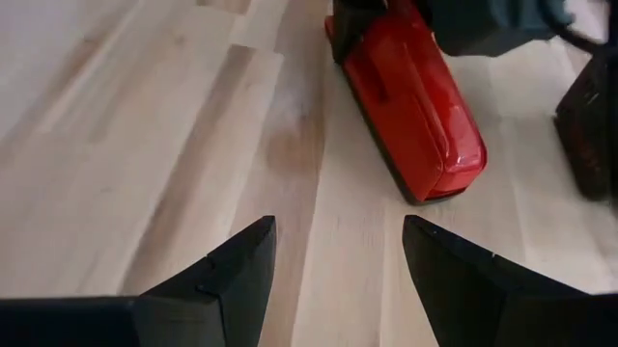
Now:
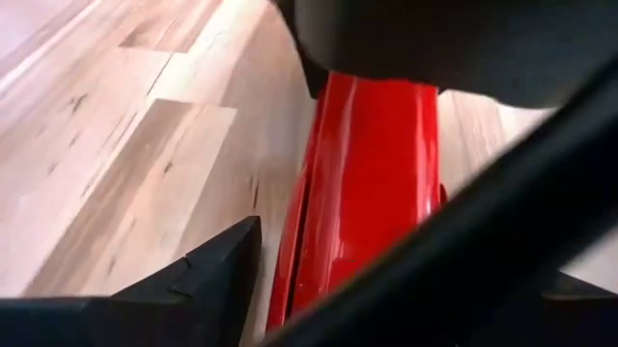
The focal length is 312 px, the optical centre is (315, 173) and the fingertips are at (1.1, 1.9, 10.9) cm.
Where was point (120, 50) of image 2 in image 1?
[199, 7]
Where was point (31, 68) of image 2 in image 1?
[141, 15]
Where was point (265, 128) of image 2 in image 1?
[301, 68]
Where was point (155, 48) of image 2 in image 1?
[223, 9]
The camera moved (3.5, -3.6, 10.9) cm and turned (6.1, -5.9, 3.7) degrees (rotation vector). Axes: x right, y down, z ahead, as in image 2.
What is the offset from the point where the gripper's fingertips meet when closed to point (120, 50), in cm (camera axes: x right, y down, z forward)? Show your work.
Same point in image 1: (199, 7)
Lens distortion: small
With the camera's turn undone = (199, 7) rotated by (-6.1, 5.9, -3.7) degrees = (230, 58)
Parallax in x = 230 - 120 = 110 px
Pixels from centre = 230 - 315 = -85 px
Depth = (focal length · move right - pixels from centre · move ahead) / parallax = (312 · 3.5 - (-85) · 10.9) / 110 = (1092 - (-926.5)) / 110 = 2018.5 / 110 = 18.4 cm
Right of the camera ≈ -11.7 cm
Down from the camera ≈ -7.4 cm
From the fingertips = (right, down, depth) - fingertips = (-11.7, -7.4, 18.4) - (1.1, 1.9, 10.9) = (-12.8, -9.3, 7.5) cm
Between the fingers? no
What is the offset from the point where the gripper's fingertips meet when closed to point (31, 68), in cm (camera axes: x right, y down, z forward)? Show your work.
Same point in image 1: (141, 15)
Lens distortion: small
With the camera's turn undone = (141, 15) rotated by (-6.1, 5.9, -3.7) degrees = (180, 71)
Parallax in x = 180 - 31 = 149 px
Pixels from centre = 180 - 315 = -135 px
Depth = (focal length · move right - pixels from centre · move ahead) / parallax = (312 · 3.5 - (-135) · 10.9) / 149 = (1092 - (-1471.5)) / 149 = 2563.5 / 149 = 17.2 cm
Right of the camera ≈ -15.9 cm
Down from the camera ≈ -5.9 cm
From the fingertips = (right, down, depth) - fingertips = (-15.9, -5.9, 17.2) - (1.1, 1.9, 10.9) = (-17.0, -7.8, 6.3) cm
Between the fingers? no
